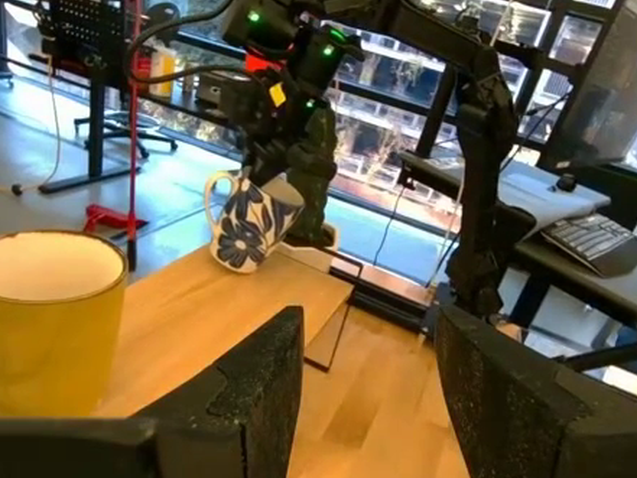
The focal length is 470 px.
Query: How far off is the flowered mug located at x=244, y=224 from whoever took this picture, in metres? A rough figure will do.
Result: 0.57 metres
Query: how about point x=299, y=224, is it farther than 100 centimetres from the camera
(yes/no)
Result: No
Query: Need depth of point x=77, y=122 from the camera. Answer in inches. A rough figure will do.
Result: 147 inches
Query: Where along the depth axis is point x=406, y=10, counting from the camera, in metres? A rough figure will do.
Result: 0.52 metres
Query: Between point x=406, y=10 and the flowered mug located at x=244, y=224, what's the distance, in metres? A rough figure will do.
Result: 0.31 metres
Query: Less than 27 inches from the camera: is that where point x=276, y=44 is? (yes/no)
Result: Yes
